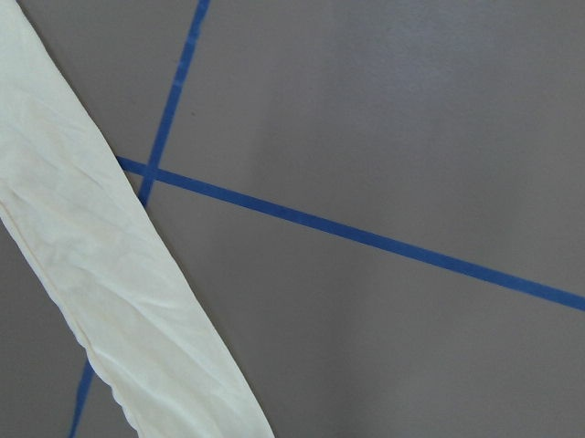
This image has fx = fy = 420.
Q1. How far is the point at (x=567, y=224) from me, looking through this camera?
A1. About 317 mm

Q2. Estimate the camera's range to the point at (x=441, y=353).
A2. About 323 mm

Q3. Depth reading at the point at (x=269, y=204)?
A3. About 343 mm

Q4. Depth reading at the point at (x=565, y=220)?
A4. About 317 mm

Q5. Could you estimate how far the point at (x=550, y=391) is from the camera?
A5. About 312 mm

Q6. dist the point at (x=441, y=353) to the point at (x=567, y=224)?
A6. About 136 mm

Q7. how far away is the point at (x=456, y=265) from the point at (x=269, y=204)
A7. About 154 mm

